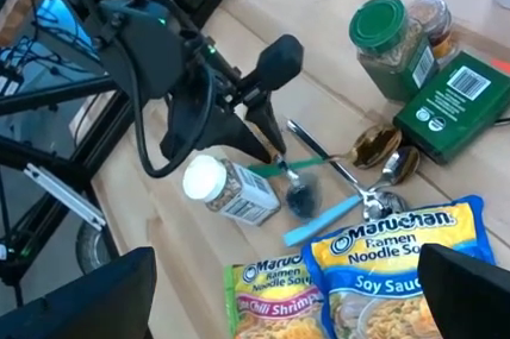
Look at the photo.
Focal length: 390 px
> With the herb jar seen at (387, 36) as reference, answer right or left: where is the white-lidded spice jar seen at (236, 193) in the image?
Left.
> For moving the green box seen at (461, 101) to the white-lidded spice jar seen at (236, 193), state the direction in the image: up or down.
Down.
> I need the green box seen at (461, 101) at the white-lidded spice jar seen at (236, 193). Do I move it left or right in the picture?
Left.
